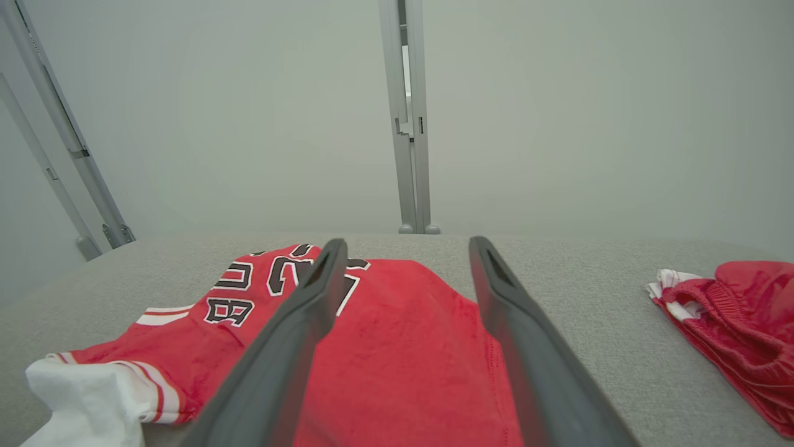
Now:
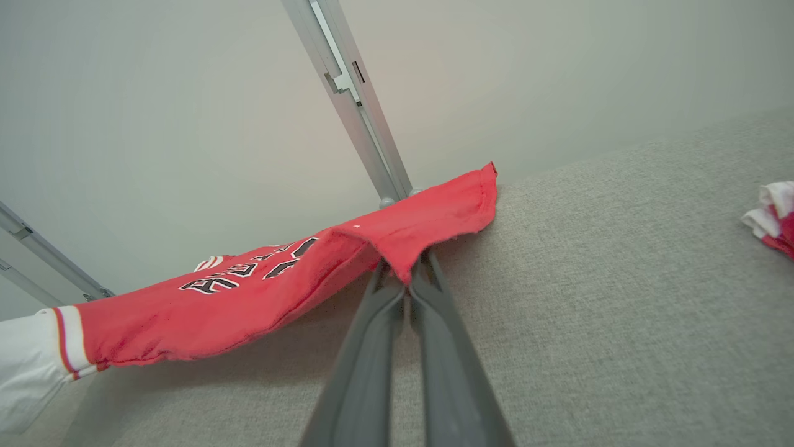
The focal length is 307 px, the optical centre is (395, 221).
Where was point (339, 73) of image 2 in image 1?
[405, 121]
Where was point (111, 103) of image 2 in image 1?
[218, 81]
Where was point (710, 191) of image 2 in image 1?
[635, 270]
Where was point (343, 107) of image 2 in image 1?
[399, 146]
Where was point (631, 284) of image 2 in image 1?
[572, 302]
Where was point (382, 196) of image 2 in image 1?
[404, 222]
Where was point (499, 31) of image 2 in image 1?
[531, 130]
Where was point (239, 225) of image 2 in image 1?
[275, 209]
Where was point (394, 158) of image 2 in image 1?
[424, 195]
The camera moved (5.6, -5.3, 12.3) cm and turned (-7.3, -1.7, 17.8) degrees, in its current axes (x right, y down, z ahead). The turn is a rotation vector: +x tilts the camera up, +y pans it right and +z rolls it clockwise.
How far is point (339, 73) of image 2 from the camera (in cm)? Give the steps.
Match in image 1: (405, 121)
Lens distortion: small
Corrected for the turn = (405, 121) rotated by (7.3, 1.7, -17.8) degrees = (376, 77)
Parallax in x = 376 − 339 = 37 px
Pixels from centre = 376 − 395 = -19 px
Depth = (focal length × move right − pixels from centre × move ahead) ÷ parallax = (307 × 5.6 − (-19) × 12.3) ÷ 37 = (1719.2 − (-233.7)) ÷ 37 = 1952.9 ÷ 37 = 52.8 cm
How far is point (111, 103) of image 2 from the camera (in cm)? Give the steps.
Match in image 1: (218, 81)
Lens distortion: too large to triangulate
Depth by eye ≈ 58.8 cm
